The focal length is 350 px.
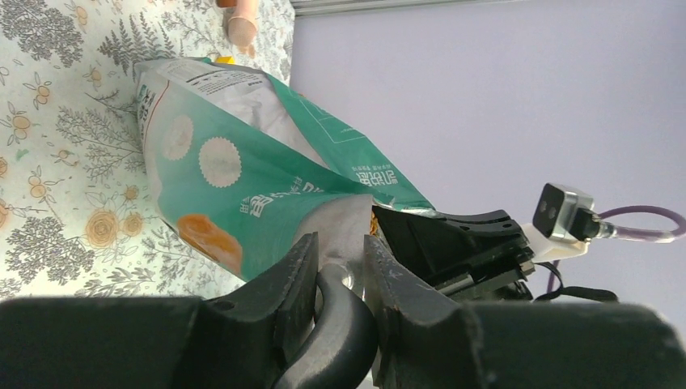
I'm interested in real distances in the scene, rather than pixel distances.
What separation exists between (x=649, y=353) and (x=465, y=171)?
843 mm

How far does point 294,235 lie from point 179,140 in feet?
0.576

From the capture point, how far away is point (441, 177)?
83.9cm

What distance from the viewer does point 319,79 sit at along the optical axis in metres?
0.922

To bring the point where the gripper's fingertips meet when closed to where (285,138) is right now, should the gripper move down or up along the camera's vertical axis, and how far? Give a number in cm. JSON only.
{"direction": "up", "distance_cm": 6.5}

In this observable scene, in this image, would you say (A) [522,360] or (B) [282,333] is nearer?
(A) [522,360]

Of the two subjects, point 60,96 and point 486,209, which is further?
point 486,209

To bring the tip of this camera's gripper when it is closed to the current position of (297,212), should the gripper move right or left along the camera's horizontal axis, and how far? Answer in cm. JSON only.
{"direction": "left", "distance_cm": 2.6}

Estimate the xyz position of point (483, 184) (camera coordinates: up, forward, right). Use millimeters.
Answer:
(33, 818, 327)

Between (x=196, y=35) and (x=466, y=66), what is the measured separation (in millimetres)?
621

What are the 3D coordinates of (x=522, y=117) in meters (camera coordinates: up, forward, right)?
(0.191, 0.813, 0.419)

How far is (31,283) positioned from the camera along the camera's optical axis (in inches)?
12.22

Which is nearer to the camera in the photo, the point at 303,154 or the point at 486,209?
the point at 303,154

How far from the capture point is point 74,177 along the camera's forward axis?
348 mm

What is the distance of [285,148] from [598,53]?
2.887 feet

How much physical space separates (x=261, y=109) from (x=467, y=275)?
0.213m

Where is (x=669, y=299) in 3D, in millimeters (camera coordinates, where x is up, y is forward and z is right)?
(-204, 696, 656)

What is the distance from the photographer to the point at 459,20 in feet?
2.830

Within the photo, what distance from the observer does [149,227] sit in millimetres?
446

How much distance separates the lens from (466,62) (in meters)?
0.851

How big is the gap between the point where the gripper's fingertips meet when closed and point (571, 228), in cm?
21.9

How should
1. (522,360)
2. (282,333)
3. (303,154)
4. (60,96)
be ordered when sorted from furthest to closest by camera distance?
(60,96), (303,154), (282,333), (522,360)

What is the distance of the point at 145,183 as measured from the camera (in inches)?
17.23

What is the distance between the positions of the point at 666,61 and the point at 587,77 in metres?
0.156

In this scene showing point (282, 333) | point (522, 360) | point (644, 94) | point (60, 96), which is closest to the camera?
point (522, 360)

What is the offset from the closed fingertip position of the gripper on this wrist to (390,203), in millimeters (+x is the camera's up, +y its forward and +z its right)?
(14, 127, 38)

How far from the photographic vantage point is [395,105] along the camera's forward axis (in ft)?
2.873
